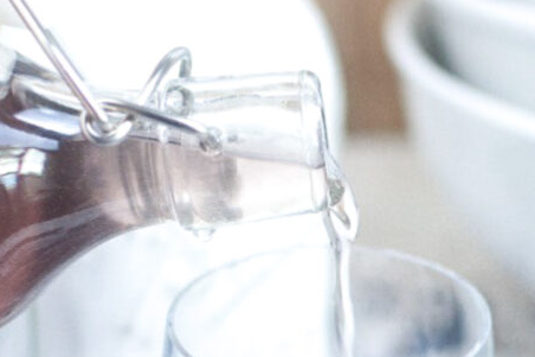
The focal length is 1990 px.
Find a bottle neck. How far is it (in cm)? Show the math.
Location: (214, 164)
Edges: (25, 113), (330, 159)
Size in the image = √((330 - 25)² + (159 - 113)²) = 308 px
True size ≈ 6.3 cm
Depth = focal length · true size / size in the image = 1990 · 6.3 / 308 = 40.7 cm
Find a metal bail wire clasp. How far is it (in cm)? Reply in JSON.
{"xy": [86, 97], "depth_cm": 39.1}
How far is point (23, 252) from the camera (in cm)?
40.3
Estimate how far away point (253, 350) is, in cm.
50.9
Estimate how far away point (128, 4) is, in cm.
50.0
